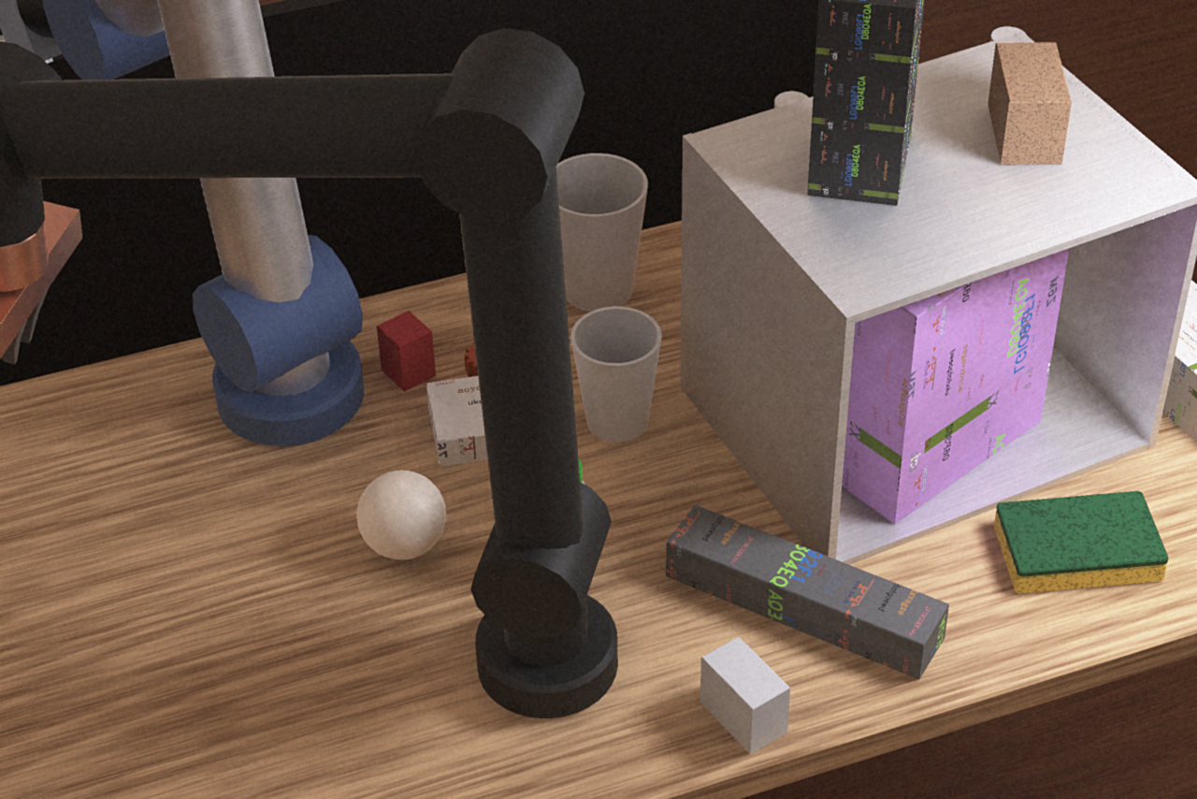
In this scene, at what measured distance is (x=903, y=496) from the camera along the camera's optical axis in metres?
1.629

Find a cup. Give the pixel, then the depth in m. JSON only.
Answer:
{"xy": [604, 237], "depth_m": 1.778}

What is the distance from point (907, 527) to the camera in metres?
1.641

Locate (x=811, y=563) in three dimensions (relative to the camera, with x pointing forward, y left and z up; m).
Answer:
(1.573, -0.154, -0.119)

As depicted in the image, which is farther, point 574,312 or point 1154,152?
point 574,312

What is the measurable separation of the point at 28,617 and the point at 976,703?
69.2cm

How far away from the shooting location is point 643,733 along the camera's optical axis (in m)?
1.509

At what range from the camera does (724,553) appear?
1.582 m

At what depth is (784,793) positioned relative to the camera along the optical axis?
2516 mm

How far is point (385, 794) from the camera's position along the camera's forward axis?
4.836 feet

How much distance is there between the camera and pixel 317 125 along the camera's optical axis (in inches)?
48.85

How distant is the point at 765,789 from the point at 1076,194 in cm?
47.4

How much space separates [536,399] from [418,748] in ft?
0.990

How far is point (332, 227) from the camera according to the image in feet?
7.136

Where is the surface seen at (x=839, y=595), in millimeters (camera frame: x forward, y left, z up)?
(1549, -172, -140)

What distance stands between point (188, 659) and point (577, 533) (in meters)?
0.323

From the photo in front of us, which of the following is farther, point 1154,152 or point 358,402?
point 358,402

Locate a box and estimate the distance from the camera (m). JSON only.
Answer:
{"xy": [948, 384], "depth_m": 1.586}

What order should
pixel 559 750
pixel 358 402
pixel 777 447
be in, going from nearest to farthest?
pixel 559 750 → pixel 777 447 → pixel 358 402
